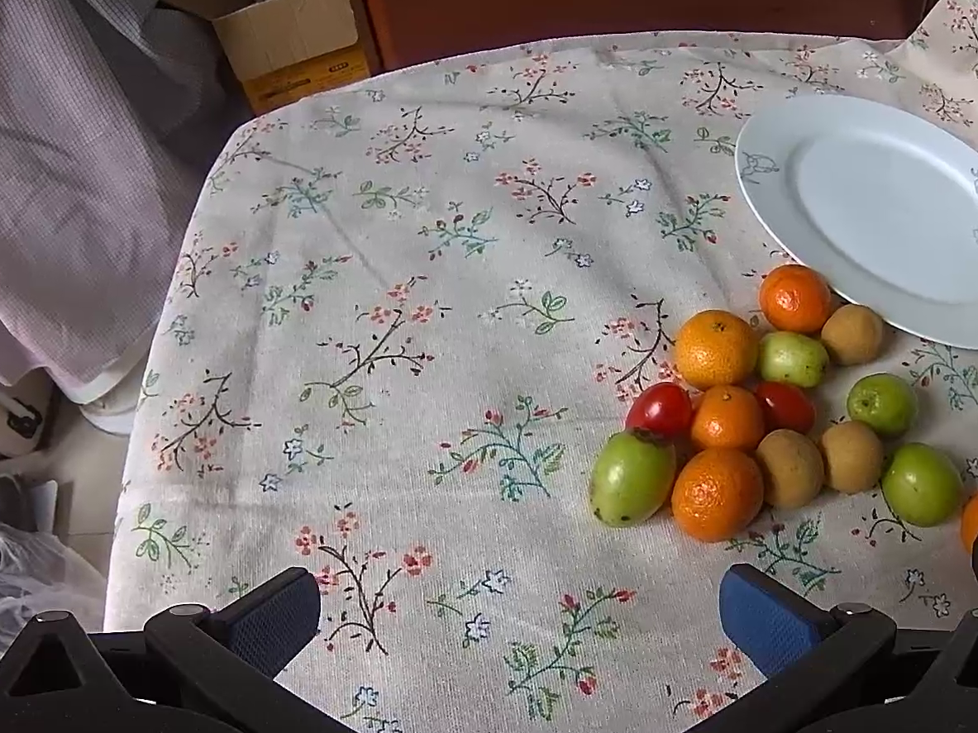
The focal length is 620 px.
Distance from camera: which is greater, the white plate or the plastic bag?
The plastic bag is deeper.

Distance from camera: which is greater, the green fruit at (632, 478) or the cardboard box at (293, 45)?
The cardboard box is deeper.

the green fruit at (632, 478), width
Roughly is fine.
3 centimetres wide.

